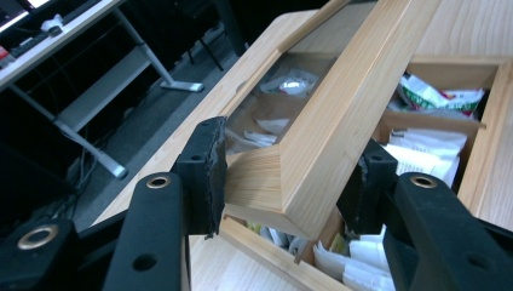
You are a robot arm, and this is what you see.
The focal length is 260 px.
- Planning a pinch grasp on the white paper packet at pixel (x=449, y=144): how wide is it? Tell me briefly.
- Just about 1.7 centimetres.
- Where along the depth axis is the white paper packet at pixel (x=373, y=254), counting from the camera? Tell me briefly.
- Depth: 17.5 centimetres.
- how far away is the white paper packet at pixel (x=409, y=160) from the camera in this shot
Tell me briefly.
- Its depth is about 20.4 centimetres.
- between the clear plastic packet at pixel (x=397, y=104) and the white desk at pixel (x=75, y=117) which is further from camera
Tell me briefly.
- That would be the white desk.
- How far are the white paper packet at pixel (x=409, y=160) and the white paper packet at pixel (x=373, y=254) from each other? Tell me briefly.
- Roughly 7.9 centimetres in a straight line.
